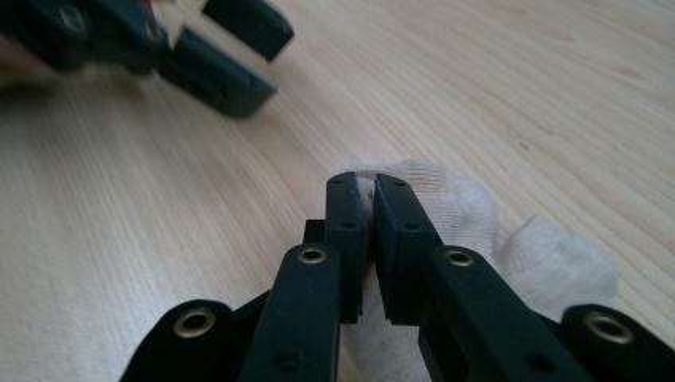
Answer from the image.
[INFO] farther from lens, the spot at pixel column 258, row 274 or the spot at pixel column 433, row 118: the spot at pixel column 433, row 118
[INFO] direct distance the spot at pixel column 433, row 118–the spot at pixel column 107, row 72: 20.0 centimeters
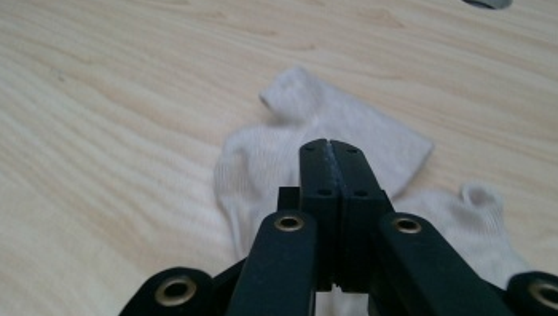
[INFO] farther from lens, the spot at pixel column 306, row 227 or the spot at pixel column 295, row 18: the spot at pixel column 295, row 18
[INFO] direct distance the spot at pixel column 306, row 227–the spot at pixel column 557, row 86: 24.1 centimeters
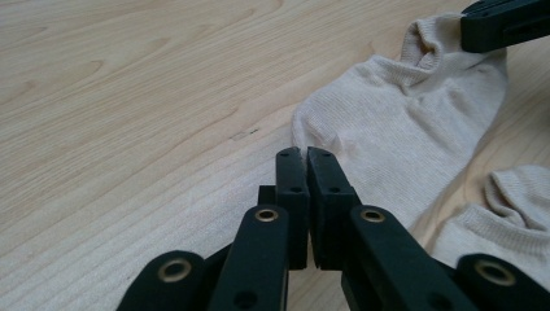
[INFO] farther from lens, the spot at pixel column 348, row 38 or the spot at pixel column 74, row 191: the spot at pixel column 348, row 38
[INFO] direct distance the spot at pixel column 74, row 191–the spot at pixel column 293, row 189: 11.9 centimeters
